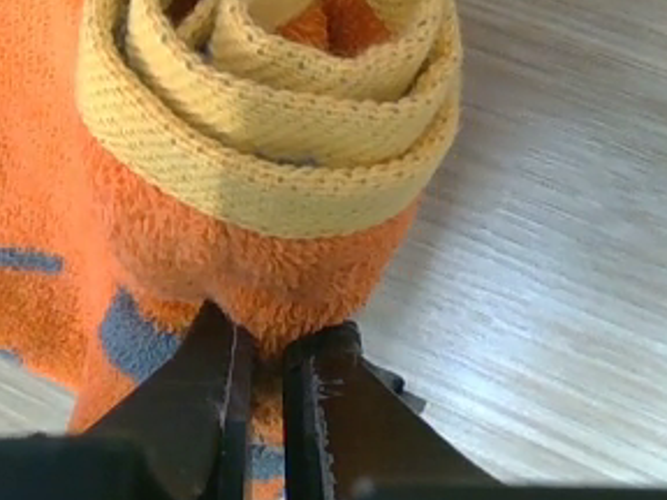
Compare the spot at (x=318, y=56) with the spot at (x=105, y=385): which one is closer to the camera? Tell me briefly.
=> Should be the spot at (x=318, y=56).
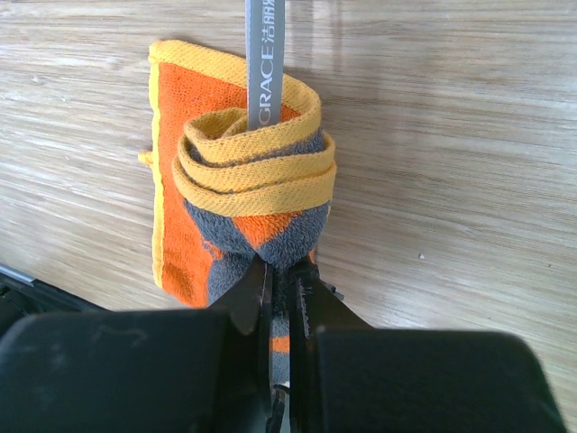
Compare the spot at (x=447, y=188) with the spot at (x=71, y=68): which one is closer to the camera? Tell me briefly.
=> Should be the spot at (x=447, y=188).
